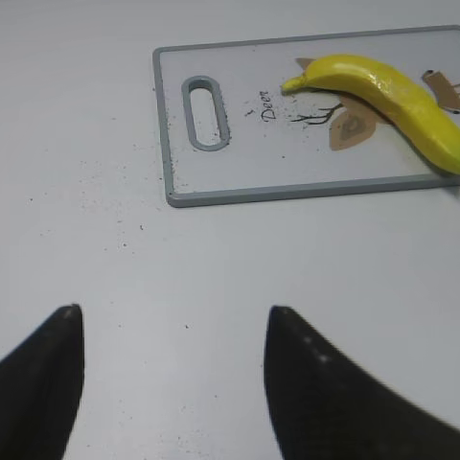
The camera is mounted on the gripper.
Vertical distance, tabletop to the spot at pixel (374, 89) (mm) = 29
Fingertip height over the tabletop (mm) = 215
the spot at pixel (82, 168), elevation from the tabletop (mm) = 0
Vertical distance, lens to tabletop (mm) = 331
